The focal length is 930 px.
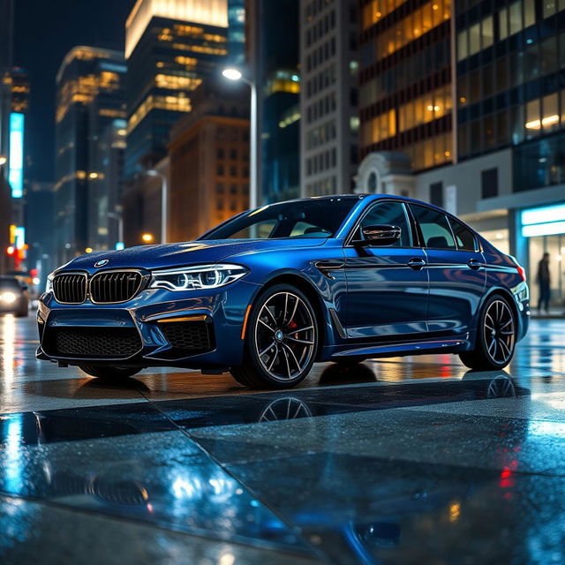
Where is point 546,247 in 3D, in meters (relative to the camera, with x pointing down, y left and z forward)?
(-1.63, -12.29, 43.38)

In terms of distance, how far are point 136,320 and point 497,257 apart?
4.29 metres

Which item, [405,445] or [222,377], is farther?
[222,377]

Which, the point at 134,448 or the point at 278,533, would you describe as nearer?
the point at 278,533

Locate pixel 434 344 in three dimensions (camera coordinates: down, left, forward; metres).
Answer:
(0.56, -1.36, 8.32)

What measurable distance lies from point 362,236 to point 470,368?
234 cm

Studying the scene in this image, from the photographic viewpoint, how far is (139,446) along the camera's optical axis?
14.3 ft

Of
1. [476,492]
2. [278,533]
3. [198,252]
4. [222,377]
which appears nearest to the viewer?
[278,533]

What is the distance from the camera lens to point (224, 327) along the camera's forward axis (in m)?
6.55

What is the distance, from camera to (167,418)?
5320 mm

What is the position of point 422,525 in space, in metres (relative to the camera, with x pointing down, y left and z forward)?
(0.76, -0.44, 2.91)

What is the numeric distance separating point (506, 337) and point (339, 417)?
167 inches

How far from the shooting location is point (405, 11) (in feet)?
203

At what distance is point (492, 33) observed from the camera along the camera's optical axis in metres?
49.0

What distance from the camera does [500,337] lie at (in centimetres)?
921

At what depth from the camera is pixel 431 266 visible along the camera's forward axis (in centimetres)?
834

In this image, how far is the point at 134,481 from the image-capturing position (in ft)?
11.7

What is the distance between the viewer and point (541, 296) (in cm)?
3369

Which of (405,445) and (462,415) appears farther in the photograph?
(462,415)

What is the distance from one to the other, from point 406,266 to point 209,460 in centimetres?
441

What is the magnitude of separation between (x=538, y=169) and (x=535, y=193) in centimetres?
134

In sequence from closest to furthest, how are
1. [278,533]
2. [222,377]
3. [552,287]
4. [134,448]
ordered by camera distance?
1. [278,533]
2. [134,448]
3. [222,377]
4. [552,287]

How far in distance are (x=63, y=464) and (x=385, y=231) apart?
4131 millimetres
